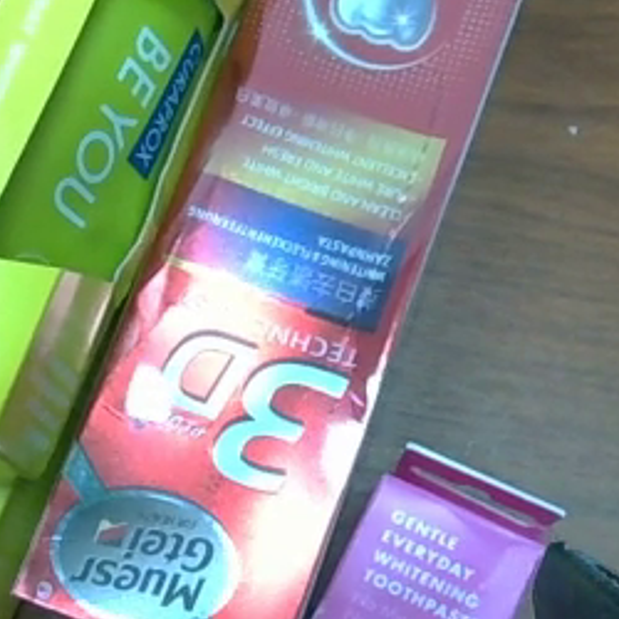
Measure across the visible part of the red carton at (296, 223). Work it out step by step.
True size ≈ 5.1 cm
Edge pixels: (191, 183), (420, 270)
Apparent size = √((420 - 191)² + (270 - 183)²) = 245 px
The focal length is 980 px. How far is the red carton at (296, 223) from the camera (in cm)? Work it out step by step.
Depth = focal length × true size / apparent size = 980 × 5.1 / 245 = 20.4 cm
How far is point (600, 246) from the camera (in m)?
0.237
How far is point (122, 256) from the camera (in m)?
0.194
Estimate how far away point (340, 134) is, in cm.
20.3
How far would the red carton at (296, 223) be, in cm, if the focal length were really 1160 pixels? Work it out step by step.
Depth = focal length × true size / apparent size = 1160 × 5.1 / 245 = 24.1 cm
